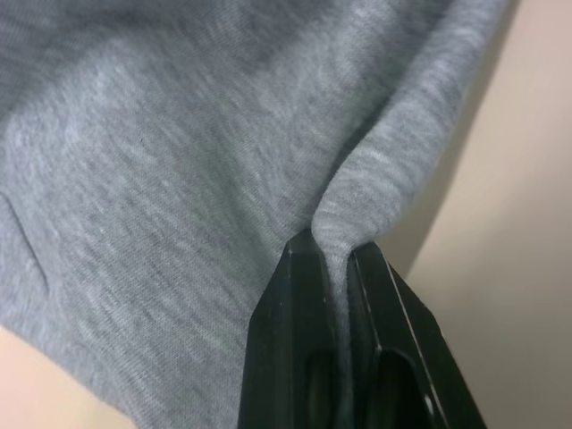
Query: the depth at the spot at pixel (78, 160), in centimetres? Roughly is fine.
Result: 8 centimetres
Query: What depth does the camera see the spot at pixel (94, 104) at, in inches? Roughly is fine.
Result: 3 inches
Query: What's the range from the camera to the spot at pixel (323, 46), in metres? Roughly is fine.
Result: 0.08 metres
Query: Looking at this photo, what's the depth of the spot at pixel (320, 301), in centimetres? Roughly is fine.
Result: 6 centimetres
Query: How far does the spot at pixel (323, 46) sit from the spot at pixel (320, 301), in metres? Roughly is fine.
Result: 0.06 metres
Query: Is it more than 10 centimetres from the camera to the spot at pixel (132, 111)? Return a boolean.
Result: false
